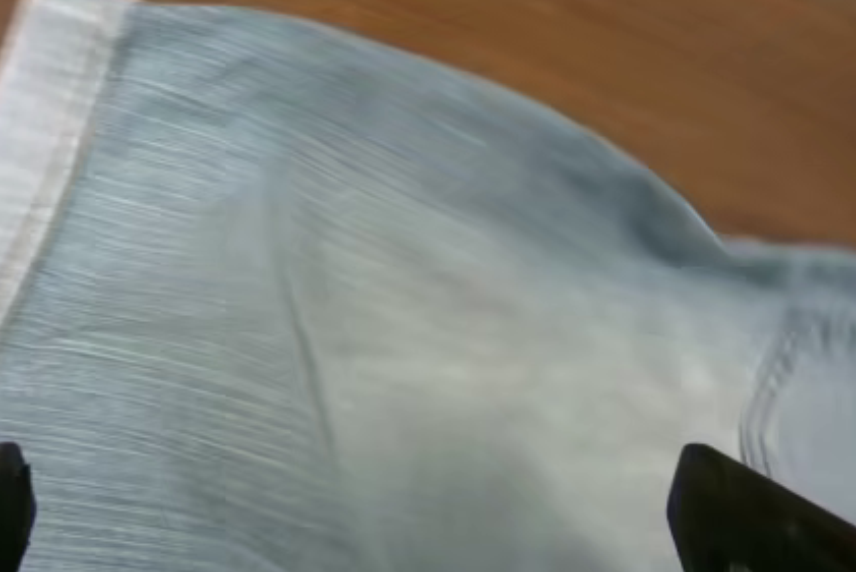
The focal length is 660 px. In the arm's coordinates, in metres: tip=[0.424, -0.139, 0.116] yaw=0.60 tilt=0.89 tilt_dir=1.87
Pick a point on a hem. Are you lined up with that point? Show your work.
Hem: pixel (9, 182)
Where the gripper would land, going straight down: (214, 494)
Gap right in the picture ≈ -0.076 m
Gap up in the picture ≈ 0.094 m
Picture right, in the arm's axes = (cos(yaw), sin(yaw)) = (cos(0.60), sin(0.60)) = (0.825, 0.565)
Picture up, in the arm's axes = (-sin(yaw), cos(yaw)) = (-0.565, 0.825)
Move = gap right × picture right + gap up × picture up = -0.076 × (0.825, 0.565) + 0.094 × (-0.565, 0.825) = (-0.116, 0.035) m
Goal = tip + move = (0.424, -0.139) + (-0.116, 0.035) = (0.308, -0.104) m
Length of the move = √((-0.116)² + 0.035²) = 0.121 m
Lined up (within 0.02 m)? 0.121 ≥ 0.02, so no
